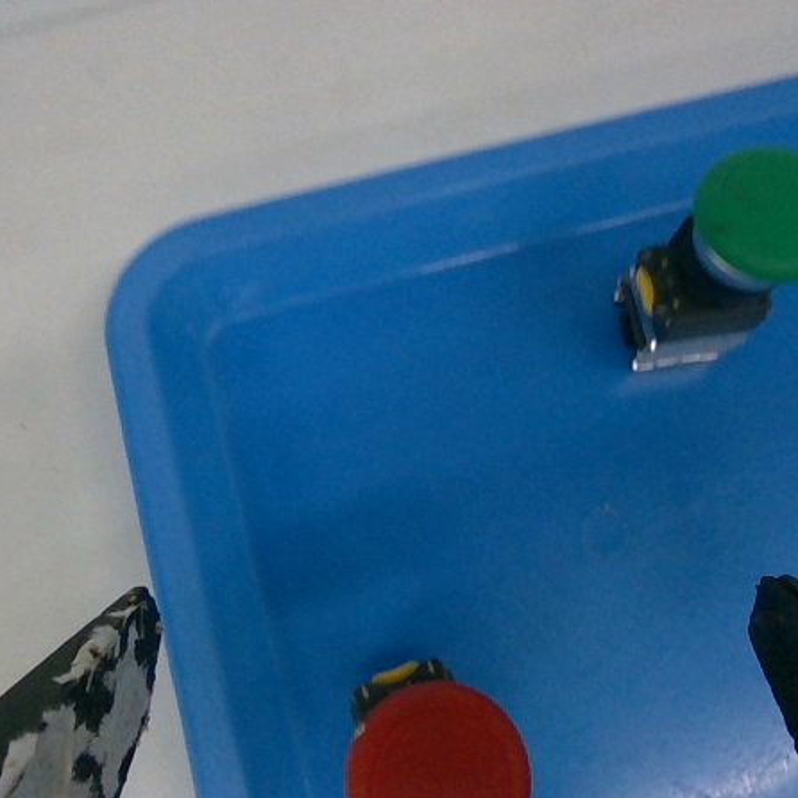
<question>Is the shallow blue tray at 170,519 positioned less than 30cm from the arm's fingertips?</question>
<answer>yes</answer>
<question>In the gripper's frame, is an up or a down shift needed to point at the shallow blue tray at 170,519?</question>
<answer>down</answer>
